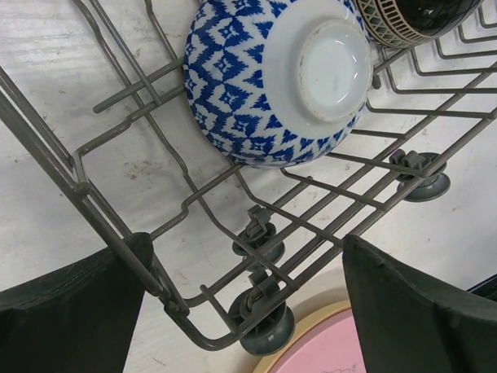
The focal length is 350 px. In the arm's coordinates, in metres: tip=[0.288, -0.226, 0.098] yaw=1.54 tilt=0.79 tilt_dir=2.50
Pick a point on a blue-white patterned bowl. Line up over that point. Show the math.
Blue-white patterned bowl: pixel (279, 63)
Spot straight below the gripper: (183, 194)
Offset right in the image ≈ 0.029 m
Offset up in the image ≈ 0.073 m
Image right, in the arm's axes = (cos(yaw), sin(yaw)) = (cos(1.54), sin(1.54)) = (0.031, 1.000)
Image up, in the arm's axes = (-sin(yaw), cos(yaw)) = (-1.000, 0.031)
Move = offset right * image right + offset up * image up = 0.029 * (0.031, 1.000) + 0.073 * (-1.000, 0.031) = (-0.072, 0.031) m
Goal = tip + move = (0.288, -0.226) + (-0.072, 0.031) = (0.216, -0.195) m
Length of the move = sqrt((-0.072)^2 + 0.031^2) = 0.078 m
Lined up to begin with (within 0.02 m)? 0.078 >= 0.02, so no
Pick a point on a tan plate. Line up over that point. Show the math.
Tan plate: pixel (328, 311)
Spot straight below the gripper: (183, 194)
Offset right in the image ≈ 0.107 m
Offset up in the image ≈ -0.106 m
Image right, in the arm's axes = (cos(yaw), sin(yaw)) = (cos(1.54), sin(1.54)) = (0.031, 1.000)
Image up, in the arm's axes = (-sin(yaw), cos(yaw)) = (-1.000, 0.031)
Move = offset right * image right + offset up * image up = 0.107 * (0.031, 1.000) + (-0.106) * (-1.000, 0.031) = (0.109, 0.104) m
Goal = tip + move = (0.288, -0.226) + (0.109, 0.104) = (0.397, -0.122) m
Length of the move = sqrt(0.109^2 + 0.104^2) = 0.151 m
Lined up to begin with (within 0.02 m)? 0.151 >= 0.02, so no
